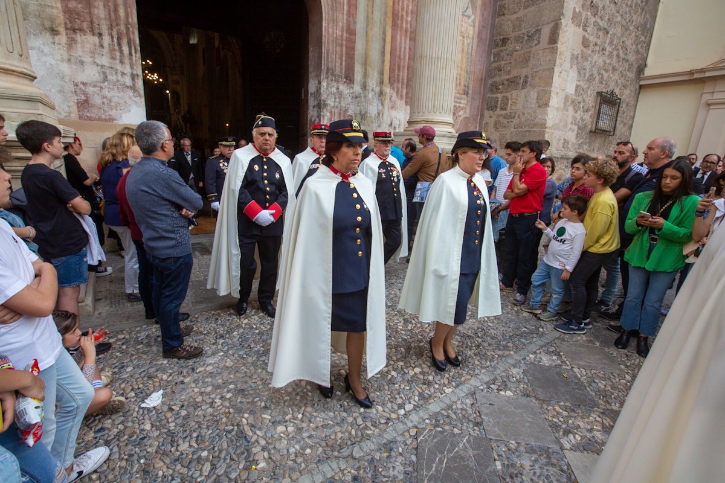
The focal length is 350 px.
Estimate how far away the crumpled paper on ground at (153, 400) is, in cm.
255.3
